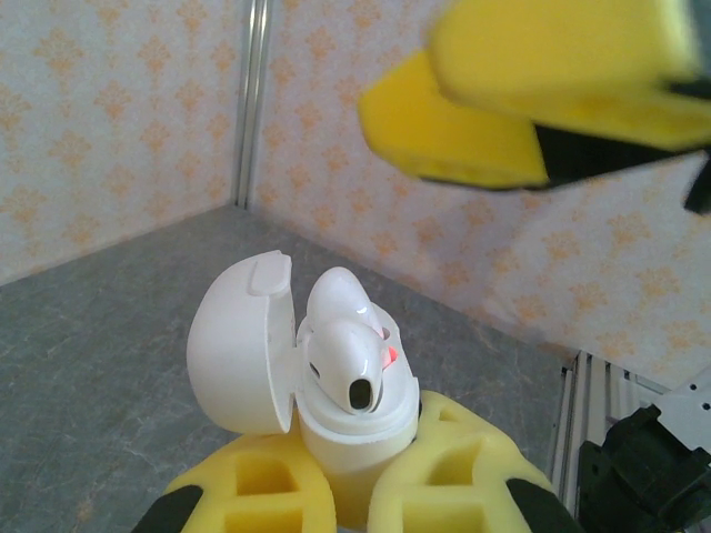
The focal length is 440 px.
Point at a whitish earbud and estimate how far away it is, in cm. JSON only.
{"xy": [347, 352], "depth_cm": 6.6}
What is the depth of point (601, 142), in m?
0.14
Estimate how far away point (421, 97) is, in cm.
12.0
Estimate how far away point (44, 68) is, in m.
0.54
